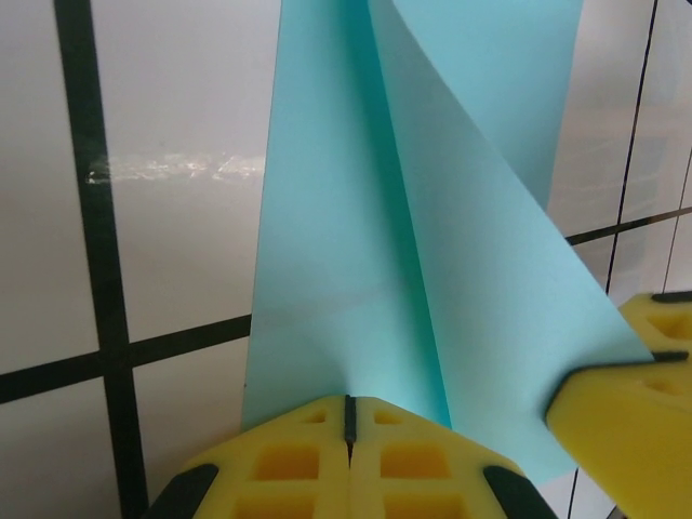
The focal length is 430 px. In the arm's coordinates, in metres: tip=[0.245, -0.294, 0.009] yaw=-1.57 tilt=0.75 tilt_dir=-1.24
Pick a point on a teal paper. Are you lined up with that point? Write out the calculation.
Teal paper: pixel (440, 253)
Spot straight below the gripper: (342, 412)
Gap right in the image: about 0.011 m
Gap up in the image: about 0.038 m
Image right, in the arm's axes = (cos(yaw), sin(yaw)) = (cos(-1.57), sin(-1.57)) = (0.001, -1.000)
Image up, in the arm's axes = (-sin(yaw), cos(yaw)) = (1.000, 0.001)
Move = gap right * image right + gap up * image up = 0.011 * (0.001, -1.000) + 0.038 * (1.000, 0.001) = (0.038, -0.011) m
Target = tip + move = (0.245, -0.294) + (0.038, -0.011) = (0.283, -0.305) m
Length of the move = sqrt(0.038^2 + (-0.011)^2) = 0.040 m
Lined up (within 0.02 m)? 0.040 >= 0.02, so no
